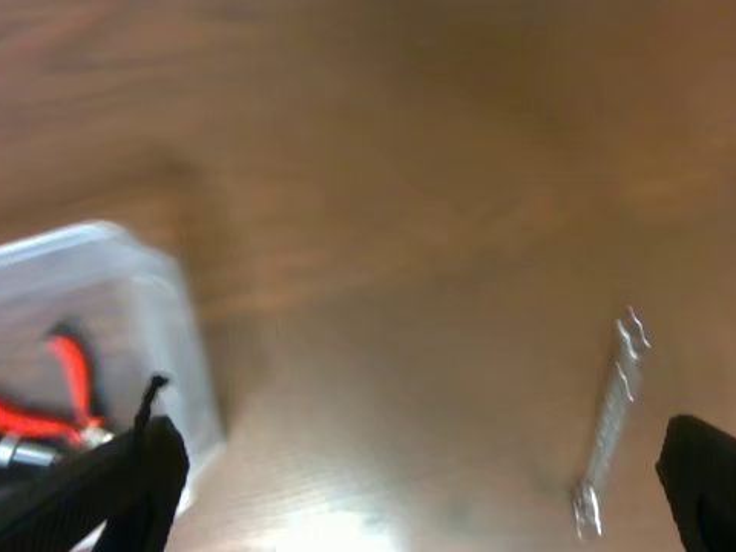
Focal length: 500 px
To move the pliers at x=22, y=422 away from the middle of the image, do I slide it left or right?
Left.
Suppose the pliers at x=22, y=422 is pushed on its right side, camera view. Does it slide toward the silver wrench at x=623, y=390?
No.
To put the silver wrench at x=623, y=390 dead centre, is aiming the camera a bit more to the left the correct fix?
No.
